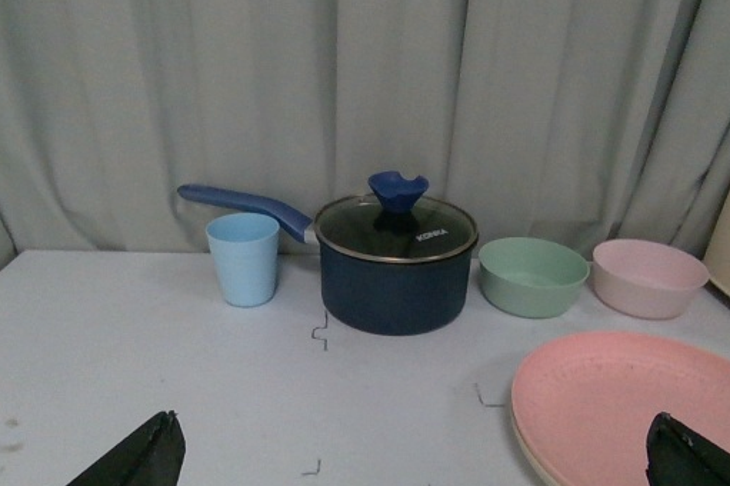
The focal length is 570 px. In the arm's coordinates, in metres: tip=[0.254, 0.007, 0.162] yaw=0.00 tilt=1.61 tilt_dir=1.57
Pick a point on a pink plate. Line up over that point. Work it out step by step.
Pink plate: pixel (637, 409)
Spot straight below the gripper: below the picture
Error right in the picture ≈ 0.239 m
Error up in the picture ≈ 0.295 m
Picture right, in the arm's axes = (cos(yaw), sin(yaw)) = (cos(0.00), sin(0.00)) = (1.000, 0.000)
Picture up, in the arm's axes = (-sin(yaw), cos(yaw)) = (0.000, 1.000)
Move = error right × picture right + error up × picture up = 0.239 × (1.000, 0.000) + 0.295 × (0.000, 1.000) = (0.239, 0.295) m
Target = tip + move = (0.254, 0.007) + (0.239, 0.295) = (0.493, 0.302) m
Distance to move = √(0.239² + 0.295²) = 0.380 m
Lined up before moving (within 0.02 m)? 0.380 ≥ 0.02, so no
